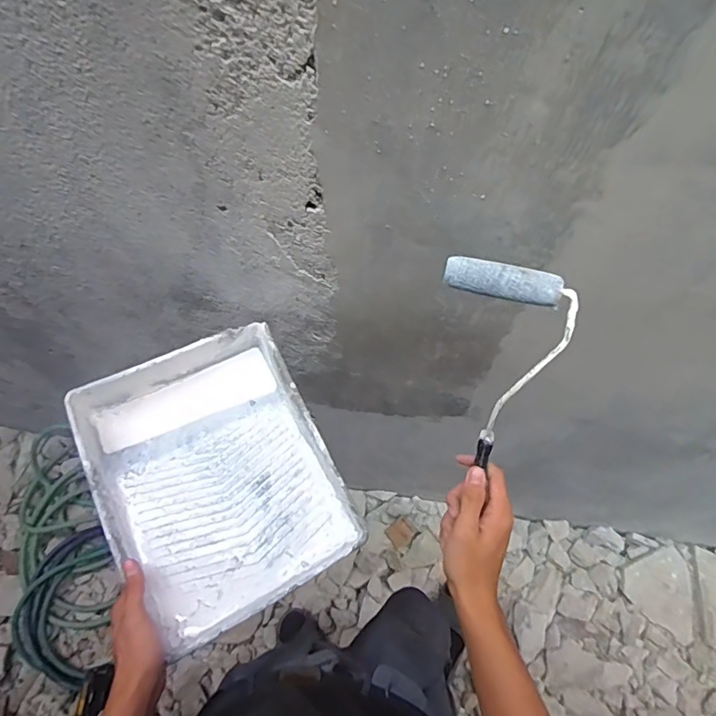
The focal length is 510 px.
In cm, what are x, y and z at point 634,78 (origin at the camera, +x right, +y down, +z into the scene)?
(20.4, -20.6, 37.6)

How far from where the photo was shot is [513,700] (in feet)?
1.555

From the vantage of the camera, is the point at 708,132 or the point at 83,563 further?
the point at 83,563

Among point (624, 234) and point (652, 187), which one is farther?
point (624, 234)

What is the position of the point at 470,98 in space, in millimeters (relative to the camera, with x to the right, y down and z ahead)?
(90, -207, 406)

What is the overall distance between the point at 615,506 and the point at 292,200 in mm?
1305

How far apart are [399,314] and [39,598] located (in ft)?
4.669

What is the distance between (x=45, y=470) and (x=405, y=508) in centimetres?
113.4

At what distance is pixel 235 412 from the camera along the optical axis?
29.29 inches

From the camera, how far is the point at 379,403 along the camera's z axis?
1.013m

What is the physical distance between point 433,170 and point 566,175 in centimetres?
11.9

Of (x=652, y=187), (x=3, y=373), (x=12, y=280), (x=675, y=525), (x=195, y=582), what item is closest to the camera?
(x=652, y=187)

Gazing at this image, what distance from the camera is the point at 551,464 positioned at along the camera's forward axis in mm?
1138

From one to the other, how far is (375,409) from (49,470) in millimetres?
1170

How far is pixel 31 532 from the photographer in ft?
4.982

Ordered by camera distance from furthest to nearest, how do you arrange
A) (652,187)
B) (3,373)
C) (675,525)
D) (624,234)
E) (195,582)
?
(675,525), (3,373), (195,582), (624,234), (652,187)

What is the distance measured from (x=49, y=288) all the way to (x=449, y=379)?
0.655 m

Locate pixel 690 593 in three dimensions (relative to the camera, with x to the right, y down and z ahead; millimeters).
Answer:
(1008, 715, 1546)

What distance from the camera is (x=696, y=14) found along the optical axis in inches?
13.14

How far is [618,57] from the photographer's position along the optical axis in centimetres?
36.4

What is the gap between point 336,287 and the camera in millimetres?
671

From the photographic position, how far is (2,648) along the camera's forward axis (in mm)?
1460

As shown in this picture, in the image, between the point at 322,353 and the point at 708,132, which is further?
the point at 322,353
